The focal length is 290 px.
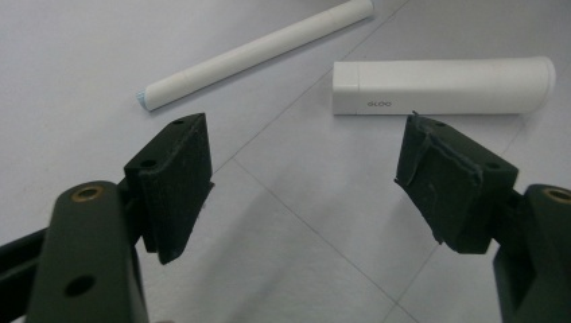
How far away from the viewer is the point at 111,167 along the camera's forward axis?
0.486 feet

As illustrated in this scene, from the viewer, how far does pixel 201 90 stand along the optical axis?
167mm

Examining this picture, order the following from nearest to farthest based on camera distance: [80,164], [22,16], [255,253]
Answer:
1. [255,253]
2. [80,164]
3. [22,16]

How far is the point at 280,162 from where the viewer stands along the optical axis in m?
0.139

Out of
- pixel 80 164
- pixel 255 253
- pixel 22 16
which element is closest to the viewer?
pixel 255 253

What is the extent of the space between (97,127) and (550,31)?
254mm

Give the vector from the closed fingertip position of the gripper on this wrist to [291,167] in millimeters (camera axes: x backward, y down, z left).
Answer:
(-29, 7, 2)

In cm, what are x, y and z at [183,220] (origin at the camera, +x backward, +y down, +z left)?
(-8.6, 1.7, 3.0)

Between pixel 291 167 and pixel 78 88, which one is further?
pixel 78 88

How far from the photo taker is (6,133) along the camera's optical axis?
0.551 ft

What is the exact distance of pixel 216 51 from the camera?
7.16 inches

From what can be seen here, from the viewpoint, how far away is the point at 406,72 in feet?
0.427

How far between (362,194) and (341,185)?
1.0 cm

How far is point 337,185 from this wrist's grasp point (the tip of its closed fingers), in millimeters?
33

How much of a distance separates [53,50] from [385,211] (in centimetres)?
24.2

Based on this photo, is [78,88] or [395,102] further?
[78,88]

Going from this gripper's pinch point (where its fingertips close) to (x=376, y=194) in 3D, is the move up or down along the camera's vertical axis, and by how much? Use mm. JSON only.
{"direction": "down", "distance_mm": 19}

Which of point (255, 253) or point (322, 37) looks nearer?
point (255, 253)

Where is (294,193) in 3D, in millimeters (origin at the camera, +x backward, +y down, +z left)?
(-130, 14, -4)

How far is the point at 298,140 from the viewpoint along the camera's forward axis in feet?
0.471

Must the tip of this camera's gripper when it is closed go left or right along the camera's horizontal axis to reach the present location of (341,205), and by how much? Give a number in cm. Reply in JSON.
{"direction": "right", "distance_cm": 1.9}

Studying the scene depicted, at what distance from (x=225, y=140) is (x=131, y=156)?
0.162ft

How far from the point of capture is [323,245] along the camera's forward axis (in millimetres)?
118

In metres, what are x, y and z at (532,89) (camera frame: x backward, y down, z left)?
(-0.120, -0.030, -0.102)

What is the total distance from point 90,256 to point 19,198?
0.131 metres

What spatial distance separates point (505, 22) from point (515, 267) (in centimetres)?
16.2

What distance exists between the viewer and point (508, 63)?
4.84 inches
